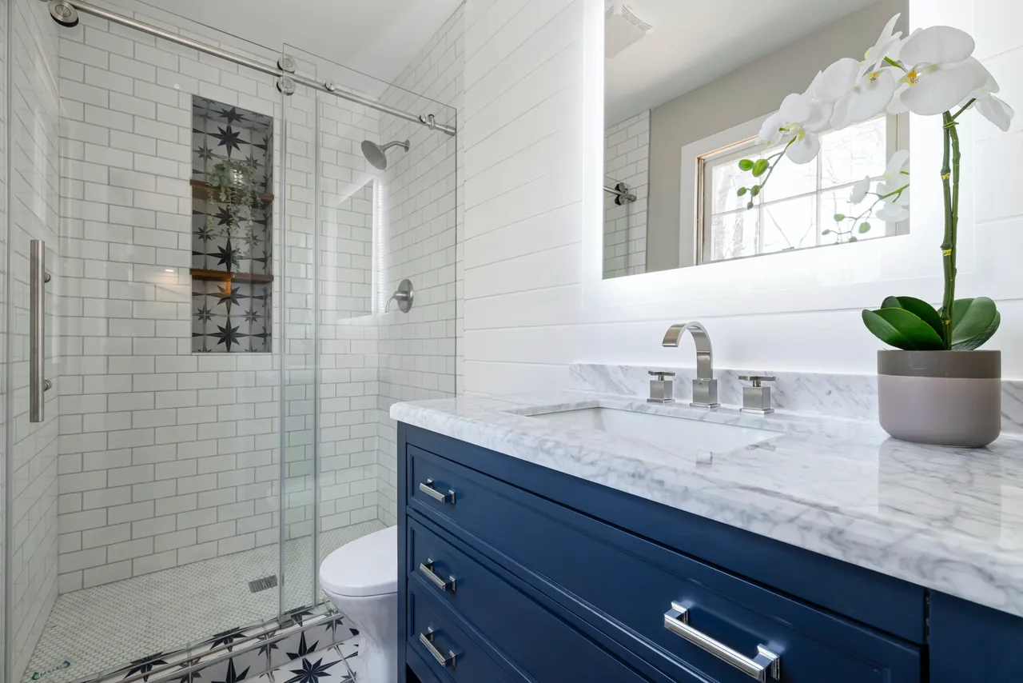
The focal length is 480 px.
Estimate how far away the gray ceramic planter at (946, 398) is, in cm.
67.2
